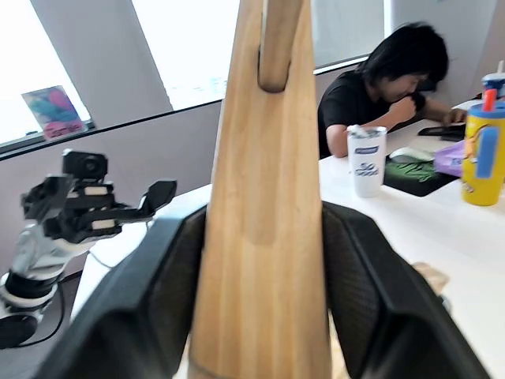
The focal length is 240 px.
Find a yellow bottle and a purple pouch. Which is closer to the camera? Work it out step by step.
Yellow bottle: at (484, 138), depth ~ 44.3 cm
Purple pouch: at (450, 157), depth ~ 62.6 cm
Compare the depths: 44.3 < 62.6
Closer to the camera: yellow bottle
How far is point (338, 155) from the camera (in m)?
0.908
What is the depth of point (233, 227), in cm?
8.1
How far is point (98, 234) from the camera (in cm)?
29.1
